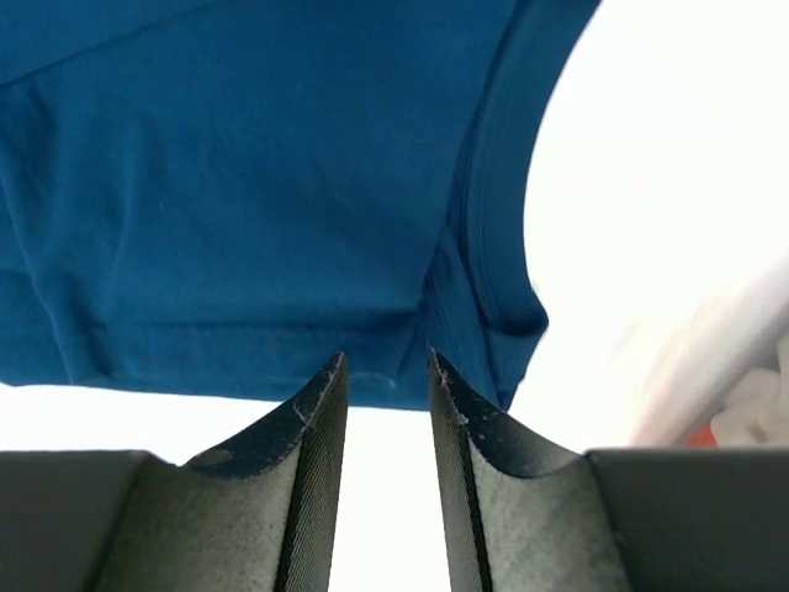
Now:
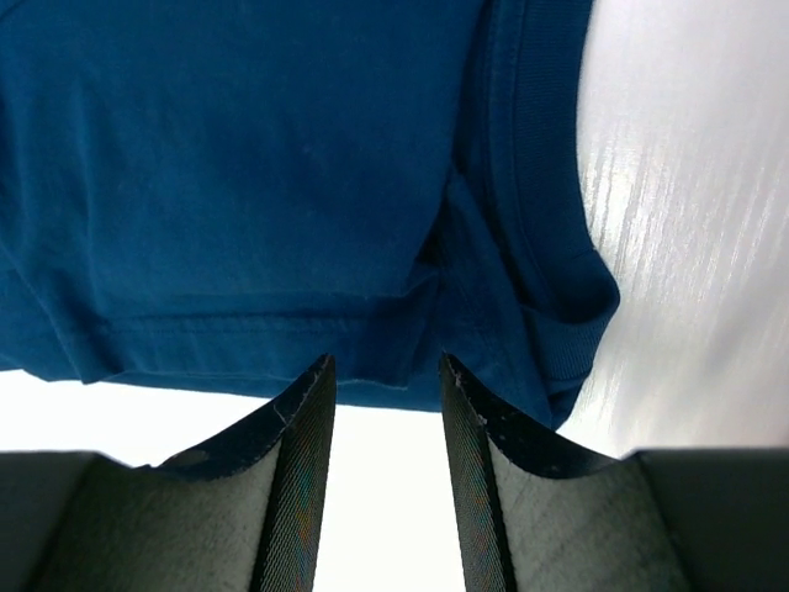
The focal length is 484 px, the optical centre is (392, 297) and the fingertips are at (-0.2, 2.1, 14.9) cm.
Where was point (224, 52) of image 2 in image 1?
[277, 114]
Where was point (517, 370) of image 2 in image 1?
[478, 373]
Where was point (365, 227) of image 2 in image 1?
[378, 258]
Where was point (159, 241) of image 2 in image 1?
[197, 255]
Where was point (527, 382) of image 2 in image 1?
[484, 383]
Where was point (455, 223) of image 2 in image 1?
[439, 263]
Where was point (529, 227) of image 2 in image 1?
[489, 269]
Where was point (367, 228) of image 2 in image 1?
[380, 259]
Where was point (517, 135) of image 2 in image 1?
[487, 205]
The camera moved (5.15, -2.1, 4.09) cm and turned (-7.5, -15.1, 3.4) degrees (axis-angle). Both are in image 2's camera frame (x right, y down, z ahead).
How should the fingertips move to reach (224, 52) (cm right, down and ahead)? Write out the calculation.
Same point in image 1: (277, 114)
Lens distortion: small
With the camera's turn undone = (277, 114) rotated by (7.5, 15.1, -3.4) degrees = (391, 48)
Disparity in x = 391 - 224 = 167 px
Pixels from centre = 391 - 392 = -1 px
Depth = (focal length · move right - pixels from centre · move ahead) / disparity = (484 · 5.15 - (-1) · 4.09) / 167 = (2492.6 - (-4.09)) / 167 = 2496.69 / 167 = 15.0 cm
Right of the camera = (x - centre x) · depth / focal length = (224 - 392) · 15.0 / 484 = -5.2 cm
Down from the camera = (y - centre y) · depth / focal length = (52 - 297) · 15.0 / 484 = -7.6 cm
Offset = (right, down, depth) - fingertips = (-5.2, -7.6, 15.0) - (-0.2, 2.1, 14.9) = (-5.0, -9.7, 0.1) cm
Between the fingers? no
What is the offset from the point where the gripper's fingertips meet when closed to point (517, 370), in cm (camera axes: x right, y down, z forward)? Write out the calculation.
Same point in image 1: (478, 373)
Lens distortion: small
With the camera's turn undone = (478, 373) rotated by (7.5, 15.1, -3.4) degrees = (621, 303)
Disparity in x = 621 - 517 = 104 px
Pixels from centre = 621 - 392 = 229 px
Depth = (focal length · move right - pixels from centre · move ahead) / disparity = (484 · 5.15 - 229 · 4.09) / 104 = (2492.6 - 936.61) / 104 = 1555.99 / 104 = 15.0 cm
Right of the camera = (x - centre x) · depth / focal length = (517 - 392) · 15.0 / 484 = 3.9 cm
Down from the camera = (y - centre y) · depth / focal length = (370 - 297) · 15.0 / 484 = 2.3 cm
Offset = (right, down, depth) - fingertips = (3.9, 2.3, 15.0) - (-0.2, 2.1, 14.9) = (4.1, 0.2, 0.1) cm
Between the fingers? maybe
